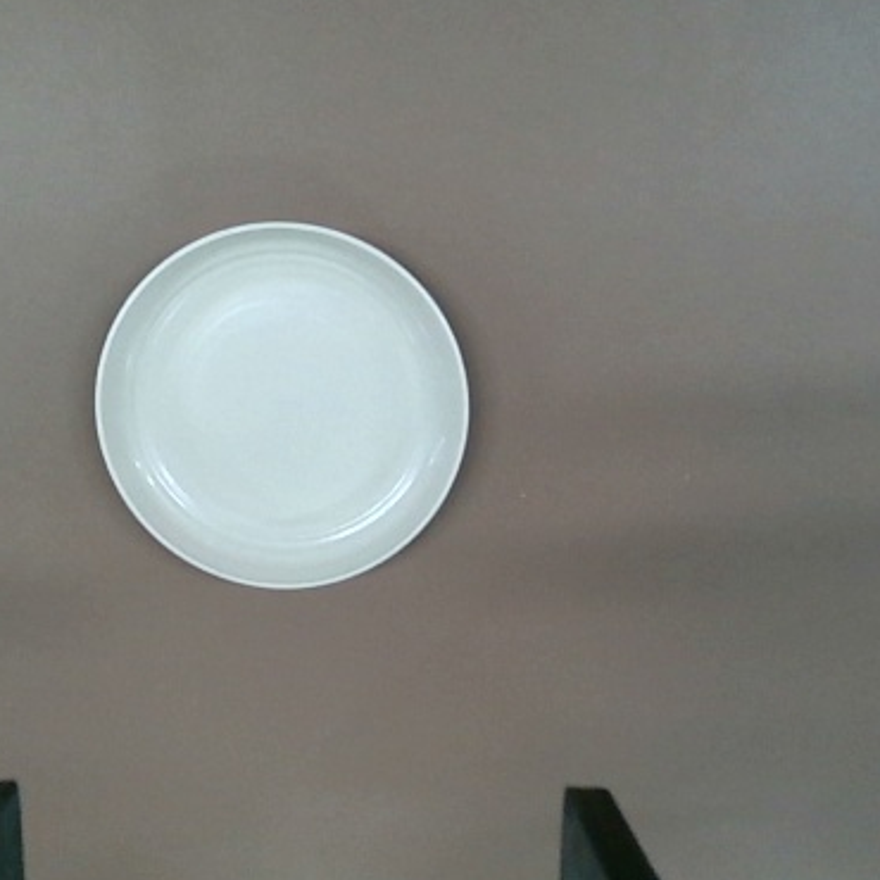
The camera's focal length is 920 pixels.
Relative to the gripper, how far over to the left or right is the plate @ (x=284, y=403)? I'd say 1.1 in left.
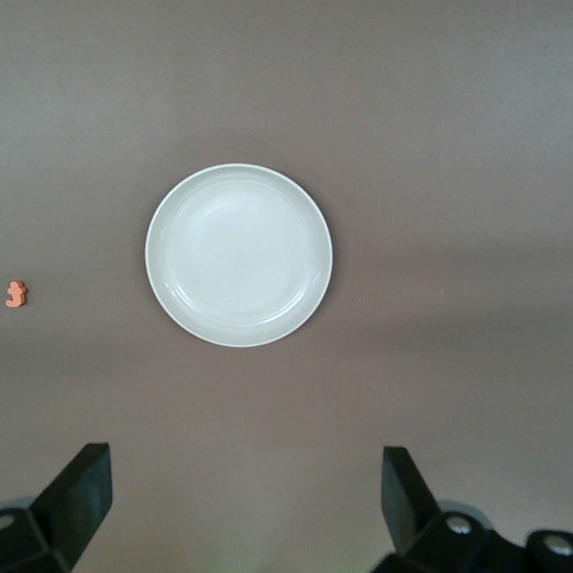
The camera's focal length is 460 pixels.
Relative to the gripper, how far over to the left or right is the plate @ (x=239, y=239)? I'd say 1.2 in left.
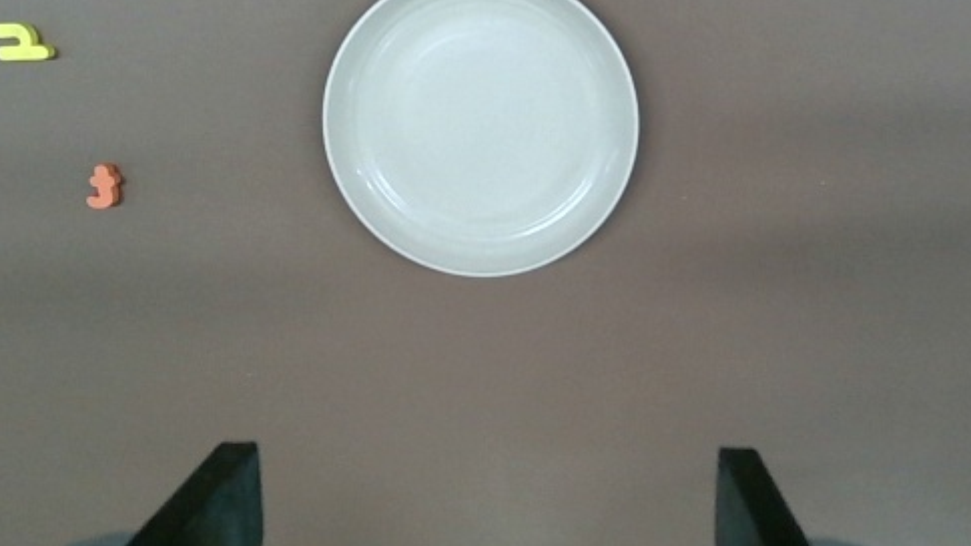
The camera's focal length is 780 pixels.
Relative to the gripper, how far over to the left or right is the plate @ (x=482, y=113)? I'd say 1.1 in left.
